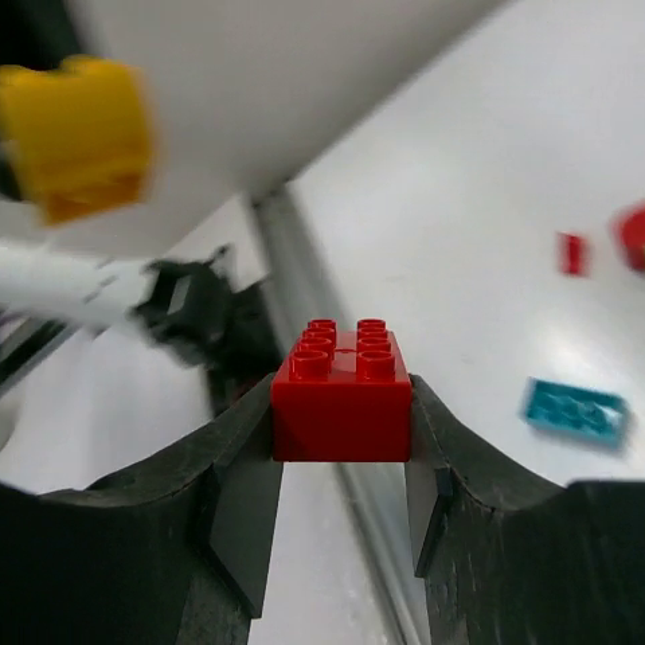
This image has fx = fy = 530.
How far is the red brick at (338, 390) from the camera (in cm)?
12.6
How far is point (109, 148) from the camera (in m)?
0.128
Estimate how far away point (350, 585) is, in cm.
41.1
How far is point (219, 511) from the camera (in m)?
0.079
